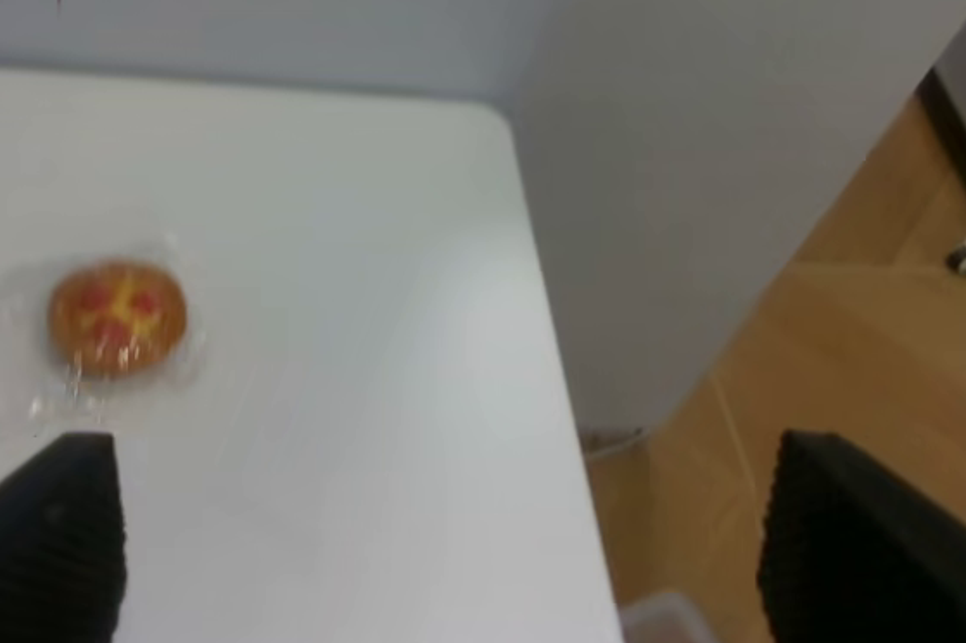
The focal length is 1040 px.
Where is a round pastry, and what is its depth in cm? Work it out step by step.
Position in the image: (114, 311)
Endpoints: (49, 318), (185, 318)
Span in pixels = 185 − 49 = 136 px
True span ≈ 7.0 cm
Depth = focal length × true span ÷ span in pixels = 1040 × 7.0 ÷ 136 = 53.5 cm
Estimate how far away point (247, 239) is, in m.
0.655
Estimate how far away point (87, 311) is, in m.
0.559
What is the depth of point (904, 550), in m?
0.088
